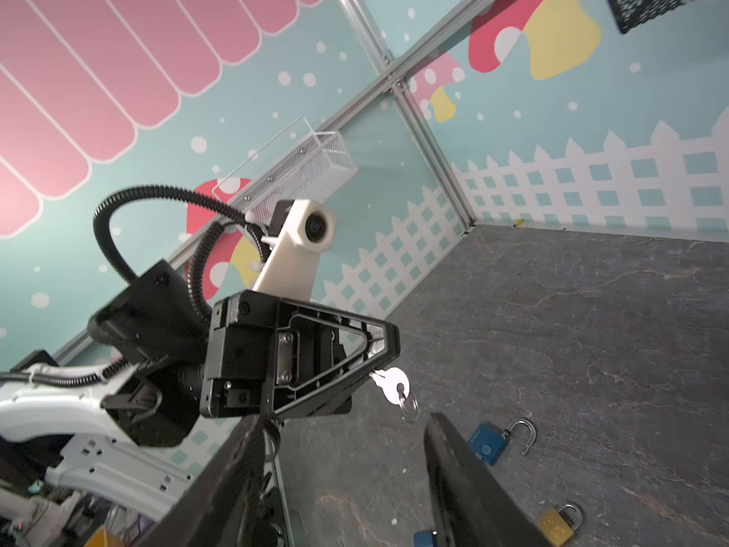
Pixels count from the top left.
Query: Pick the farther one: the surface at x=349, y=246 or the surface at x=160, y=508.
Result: the surface at x=349, y=246
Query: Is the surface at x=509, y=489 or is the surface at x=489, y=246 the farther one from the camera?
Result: the surface at x=489, y=246
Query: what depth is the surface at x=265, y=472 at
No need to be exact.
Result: approximately 0.63m
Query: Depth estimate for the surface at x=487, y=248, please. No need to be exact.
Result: approximately 0.73m
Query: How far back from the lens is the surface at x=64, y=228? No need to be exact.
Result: approximately 0.55m
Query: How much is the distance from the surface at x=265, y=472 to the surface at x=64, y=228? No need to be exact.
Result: approximately 0.60m
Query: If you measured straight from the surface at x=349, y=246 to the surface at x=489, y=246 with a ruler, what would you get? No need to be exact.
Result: approximately 0.34m
